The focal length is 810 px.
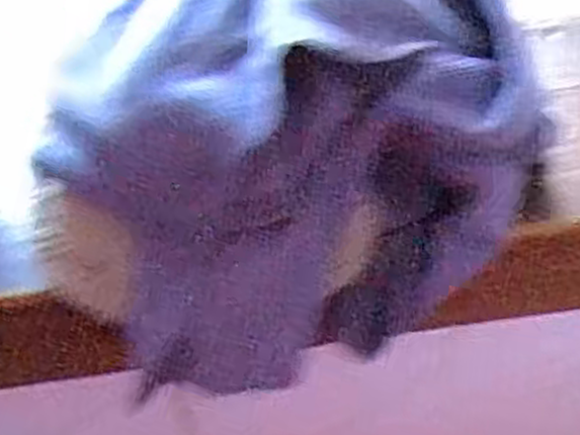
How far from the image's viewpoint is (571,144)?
0.832 feet

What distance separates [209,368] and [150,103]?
0.071 m

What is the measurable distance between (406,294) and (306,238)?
3.8 centimetres

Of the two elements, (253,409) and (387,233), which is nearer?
(387,233)

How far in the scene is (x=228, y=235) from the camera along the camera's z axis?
203 mm

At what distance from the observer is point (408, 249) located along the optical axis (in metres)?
0.221

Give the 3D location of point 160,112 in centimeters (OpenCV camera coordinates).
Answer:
(-3.2, -2.6, 20.3)

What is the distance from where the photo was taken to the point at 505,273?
23.4cm

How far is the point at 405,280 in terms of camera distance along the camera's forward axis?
0.733ft

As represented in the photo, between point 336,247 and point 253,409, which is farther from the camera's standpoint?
point 253,409

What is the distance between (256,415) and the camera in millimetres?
337

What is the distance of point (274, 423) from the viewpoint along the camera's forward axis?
345 millimetres

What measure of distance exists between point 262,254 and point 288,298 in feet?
0.049

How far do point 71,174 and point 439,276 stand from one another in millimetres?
105

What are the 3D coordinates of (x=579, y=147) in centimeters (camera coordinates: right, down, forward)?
(9.1, -2.2, 25.3)

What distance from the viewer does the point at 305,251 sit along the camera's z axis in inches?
8.18

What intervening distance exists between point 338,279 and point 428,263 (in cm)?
2.8

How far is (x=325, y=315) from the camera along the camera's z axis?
0.217 metres

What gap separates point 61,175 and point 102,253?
24 millimetres

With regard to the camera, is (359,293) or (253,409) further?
(253,409)

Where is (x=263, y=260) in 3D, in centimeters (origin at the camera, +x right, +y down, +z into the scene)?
(-0.7, 1.1, 20.5)
